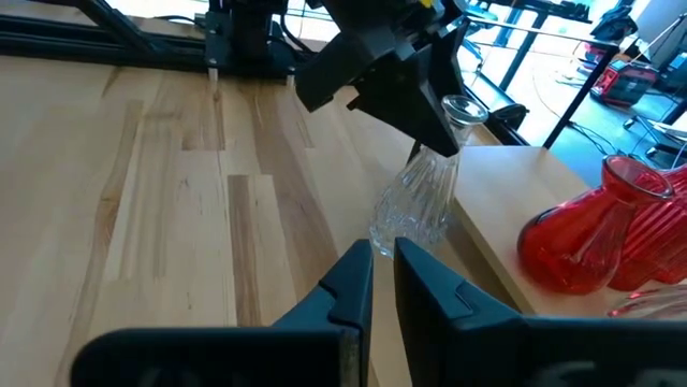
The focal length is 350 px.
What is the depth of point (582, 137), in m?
2.874
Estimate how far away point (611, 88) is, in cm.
351.5
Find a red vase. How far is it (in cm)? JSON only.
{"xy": [571, 241], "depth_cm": 24.7}
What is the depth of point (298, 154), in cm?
40.1
